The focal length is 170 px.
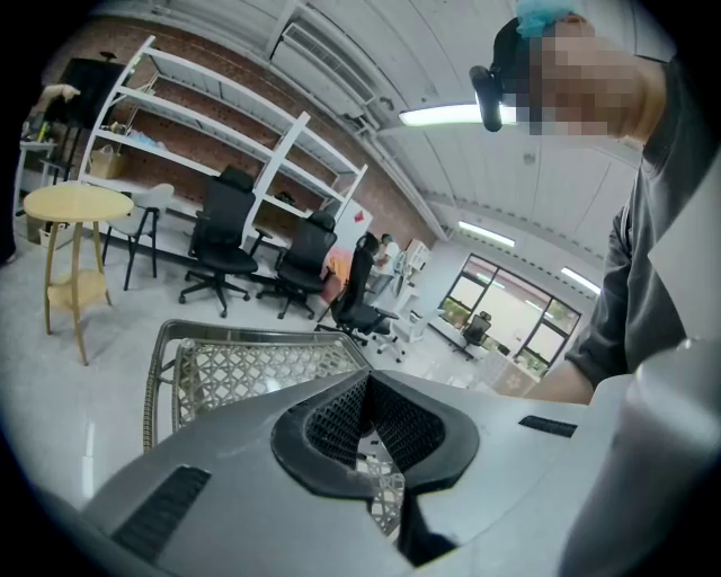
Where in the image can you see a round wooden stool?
(74, 209)

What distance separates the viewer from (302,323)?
1.690 meters

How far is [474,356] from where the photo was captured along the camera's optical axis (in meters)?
3.860

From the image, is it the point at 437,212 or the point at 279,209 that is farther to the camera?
the point at 437,212

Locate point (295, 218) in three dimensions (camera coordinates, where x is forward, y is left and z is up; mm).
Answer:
(2327, 1022, 1029)

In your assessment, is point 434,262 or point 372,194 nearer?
point 372,194

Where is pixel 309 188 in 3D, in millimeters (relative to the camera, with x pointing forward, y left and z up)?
(2198, 799, 1423)

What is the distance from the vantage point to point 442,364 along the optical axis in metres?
2.779

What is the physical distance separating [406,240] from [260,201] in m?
3.388

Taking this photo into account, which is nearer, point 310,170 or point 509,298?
point 310,170

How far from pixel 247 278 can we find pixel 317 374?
1.911 meters

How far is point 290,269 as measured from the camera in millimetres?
1664

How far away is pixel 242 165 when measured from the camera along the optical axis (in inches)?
60.76

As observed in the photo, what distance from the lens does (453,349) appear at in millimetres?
3843

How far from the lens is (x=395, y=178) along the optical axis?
111.64 inches

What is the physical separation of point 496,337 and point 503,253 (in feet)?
7.360

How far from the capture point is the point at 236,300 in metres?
1.387

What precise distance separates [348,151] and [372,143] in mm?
386
